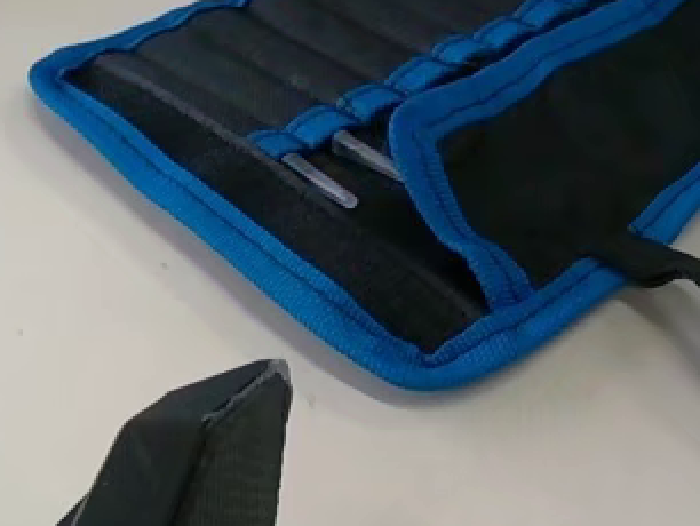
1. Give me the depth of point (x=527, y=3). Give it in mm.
About 272 mm
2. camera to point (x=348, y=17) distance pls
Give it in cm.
About 27.5 cm
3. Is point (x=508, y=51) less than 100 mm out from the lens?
Nope
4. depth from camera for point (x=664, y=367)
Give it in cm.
About 18.2 cm
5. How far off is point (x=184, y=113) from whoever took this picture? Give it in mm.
About 243 mm
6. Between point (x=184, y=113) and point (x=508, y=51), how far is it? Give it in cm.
About 9.0 cm
